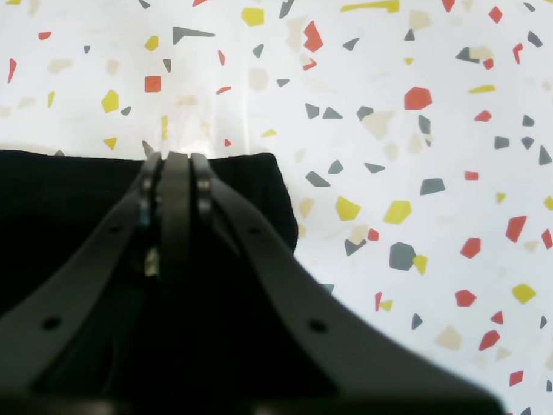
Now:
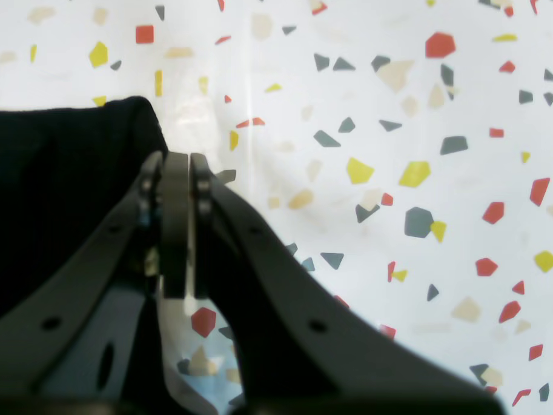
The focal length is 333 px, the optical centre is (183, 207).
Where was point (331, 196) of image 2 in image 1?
[322, 232]
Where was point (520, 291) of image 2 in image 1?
[499, 321]
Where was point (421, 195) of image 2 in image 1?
[403, 231]
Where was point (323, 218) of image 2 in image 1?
[315, 251]
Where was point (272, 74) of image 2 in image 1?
[268, 120]
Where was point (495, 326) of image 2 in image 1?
[476, 353]
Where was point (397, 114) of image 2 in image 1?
[380, 158]
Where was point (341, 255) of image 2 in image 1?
[331, 285]
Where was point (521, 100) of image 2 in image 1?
[497, 145]
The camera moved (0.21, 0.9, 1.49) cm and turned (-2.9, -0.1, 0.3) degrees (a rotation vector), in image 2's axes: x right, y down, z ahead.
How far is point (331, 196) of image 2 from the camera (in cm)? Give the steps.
Match in image 1: (322, 232)
Lens distortion: small
Without the rotation = (322, 232) rotated by (2.9, 0.1, -0.3) degrees = (322, 214)
Parallax in y = 214 - 196 = 18 px
Pixels from centre = 214 - 207 = 7 px
Depth = (focal length * move down - pixels from centre * move ahead) / parallax = (333 * 0.9 - 7 * 1.49) / 18 = (299.7 - 10.43) / 18 = 289.27 / 18 = 16.1 cm
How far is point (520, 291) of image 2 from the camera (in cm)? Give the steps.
Match in image 1: (499, 321)
Lens distortion: too large to triangulate
Depth ≈ 15.3 cm
